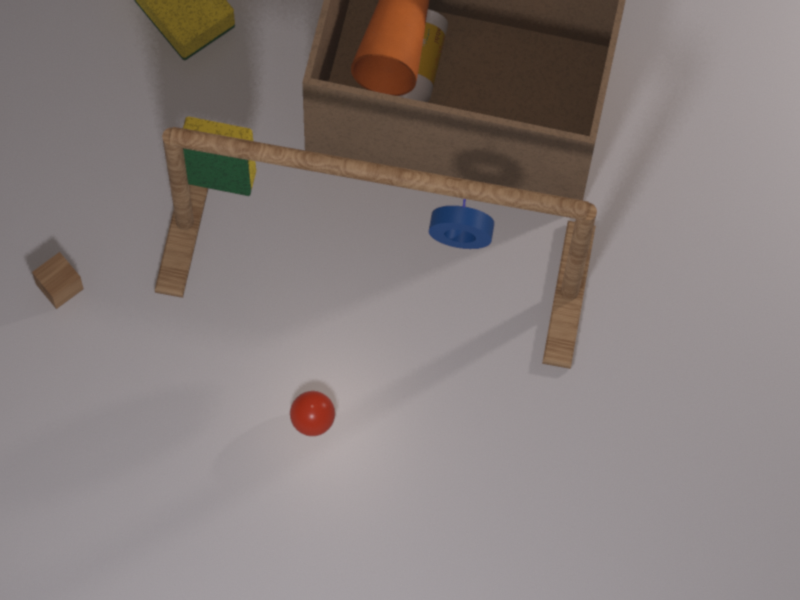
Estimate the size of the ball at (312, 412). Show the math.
Physical size: about 4.5 cm
Endpoints: (312, 391), (312, 436)
Apparent size = 436 - 391 = 45 px
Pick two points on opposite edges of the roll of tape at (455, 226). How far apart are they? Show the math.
Physical size: about 6.2 cm
Endpoints: (430, 222), (492, 232)
Apparent size = sqrt((492 - 430)^2 + (232 - 222)^2) = 63 px
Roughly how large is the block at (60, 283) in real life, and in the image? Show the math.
Physical size: about 4.4 cm
Endpoints: (45, 263), (70, 297)
Apparent size = sqrt((70 - 45)^2 + (297 - 263)^2) = 42 px
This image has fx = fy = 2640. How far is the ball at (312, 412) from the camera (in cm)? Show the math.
Depth = focal length * physical size / apparent size = 2640 * 4.5 / 45 = 264.0 cm
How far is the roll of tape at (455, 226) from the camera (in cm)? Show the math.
Depth = focal length * physical size / apparent size = 2640 * 6.2 / 63 = 259.8 cm
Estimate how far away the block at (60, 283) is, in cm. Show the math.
Depth = focal length * physical size / apparent size = 2640 * 4.4 / 42 = 276.6 cm
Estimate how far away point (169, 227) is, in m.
2.763
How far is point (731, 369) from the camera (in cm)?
272.9
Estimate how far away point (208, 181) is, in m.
2.649
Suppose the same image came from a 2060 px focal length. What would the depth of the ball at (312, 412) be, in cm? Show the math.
Depth = focal length * physical size / apparent size = 2060 * 4.5 / 45 = 206.0 cm
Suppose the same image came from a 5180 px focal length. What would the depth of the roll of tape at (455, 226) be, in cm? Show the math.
Depth = focal length * physical size / apparent size = 5180 * 6.2 / 63 = 509.8 cm
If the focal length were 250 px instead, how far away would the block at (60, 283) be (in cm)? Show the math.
Depth = focal length * physical size / apparent size = 250 * 4.4 / 42 = 26.2 cm
